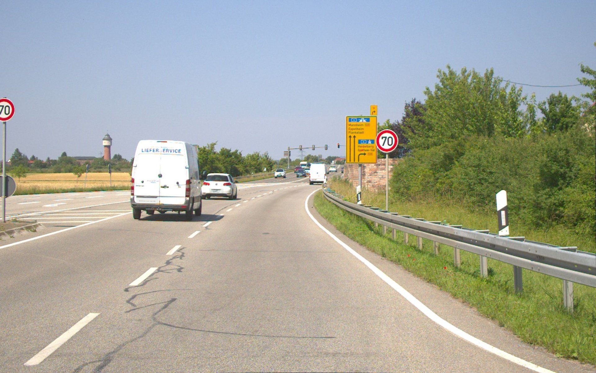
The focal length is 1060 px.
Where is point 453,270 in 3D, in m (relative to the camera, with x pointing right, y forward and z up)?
(2.49, 16.79, -1.38)

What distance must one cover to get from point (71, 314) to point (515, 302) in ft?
15.6

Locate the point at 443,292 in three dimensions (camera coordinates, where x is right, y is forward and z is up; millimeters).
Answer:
(1957, 14106, -1451)

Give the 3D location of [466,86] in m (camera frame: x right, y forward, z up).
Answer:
(7.75, 48.30, 4.32)

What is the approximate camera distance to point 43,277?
50.6 ft

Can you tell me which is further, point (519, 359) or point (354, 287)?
point (354, 287)

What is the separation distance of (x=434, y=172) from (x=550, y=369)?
38894 mm

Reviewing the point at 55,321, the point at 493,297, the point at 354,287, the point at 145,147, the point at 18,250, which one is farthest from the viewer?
the point at 145,147

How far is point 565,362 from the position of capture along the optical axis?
8.86 metres

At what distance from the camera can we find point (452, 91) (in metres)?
56.8

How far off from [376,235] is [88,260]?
10.7m

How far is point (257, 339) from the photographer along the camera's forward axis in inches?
390

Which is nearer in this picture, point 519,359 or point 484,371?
point 484,371

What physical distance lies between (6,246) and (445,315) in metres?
12.0

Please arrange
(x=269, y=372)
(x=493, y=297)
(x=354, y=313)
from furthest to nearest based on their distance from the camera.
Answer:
(x=493, y=297)
(x=354, y=313)
(x=269, y=372)

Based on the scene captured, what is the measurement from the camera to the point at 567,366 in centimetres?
875

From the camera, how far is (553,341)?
9.51 m

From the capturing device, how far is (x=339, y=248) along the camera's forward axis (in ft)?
74.8

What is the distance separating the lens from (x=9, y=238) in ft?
76.5

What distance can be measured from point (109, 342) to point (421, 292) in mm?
5671

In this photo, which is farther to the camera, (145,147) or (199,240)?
(145,147)

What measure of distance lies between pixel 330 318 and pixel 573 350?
3.15 metres

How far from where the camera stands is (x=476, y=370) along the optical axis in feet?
27.4
